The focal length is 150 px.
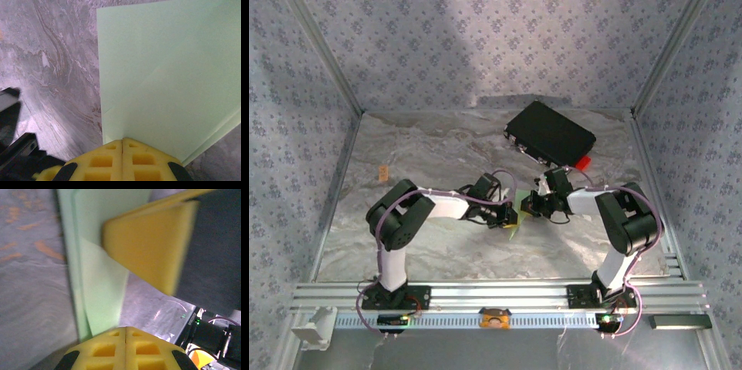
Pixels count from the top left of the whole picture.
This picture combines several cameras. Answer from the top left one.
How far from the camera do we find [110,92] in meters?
0.094

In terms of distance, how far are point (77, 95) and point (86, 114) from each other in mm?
19

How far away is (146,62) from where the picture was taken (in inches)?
2.71

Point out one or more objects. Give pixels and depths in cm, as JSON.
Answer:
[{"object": "paper", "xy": [165, 75], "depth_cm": 6.3}]

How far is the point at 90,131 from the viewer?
0.419 ft

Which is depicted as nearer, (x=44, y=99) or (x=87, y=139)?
(x=87, y=139)

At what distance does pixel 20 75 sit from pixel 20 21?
125 mm

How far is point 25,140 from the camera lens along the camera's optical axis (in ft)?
0.459

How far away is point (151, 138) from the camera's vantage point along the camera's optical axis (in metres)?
0.077

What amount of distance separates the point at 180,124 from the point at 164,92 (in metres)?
0.015

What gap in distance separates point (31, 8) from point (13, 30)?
121mm

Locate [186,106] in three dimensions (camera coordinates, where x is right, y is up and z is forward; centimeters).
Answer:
(2.7, -0.6, 6.0)

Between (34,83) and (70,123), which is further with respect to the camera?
(34,83)

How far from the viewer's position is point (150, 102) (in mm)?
72

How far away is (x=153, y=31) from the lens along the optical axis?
0.062 meters

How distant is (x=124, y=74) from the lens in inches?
3.19

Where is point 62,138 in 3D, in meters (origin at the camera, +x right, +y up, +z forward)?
(-0.076, -0.063, 0.191)

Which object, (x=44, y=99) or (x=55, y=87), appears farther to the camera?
(x=44, y=99)
